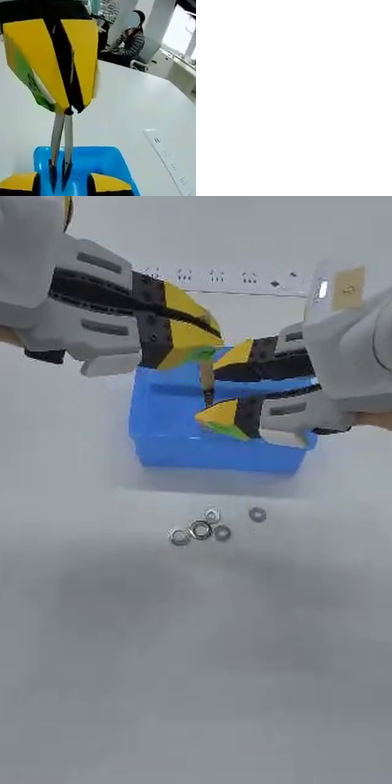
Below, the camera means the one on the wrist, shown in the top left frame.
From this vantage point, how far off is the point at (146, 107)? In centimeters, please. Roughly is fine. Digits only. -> 52
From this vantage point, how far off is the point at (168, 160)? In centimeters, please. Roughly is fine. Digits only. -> 34
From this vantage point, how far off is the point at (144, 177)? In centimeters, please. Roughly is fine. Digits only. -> 27
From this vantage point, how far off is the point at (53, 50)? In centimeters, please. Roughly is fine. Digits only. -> 7
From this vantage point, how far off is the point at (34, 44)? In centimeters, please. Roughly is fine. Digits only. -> 7
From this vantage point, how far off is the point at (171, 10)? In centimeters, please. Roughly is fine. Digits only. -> 370
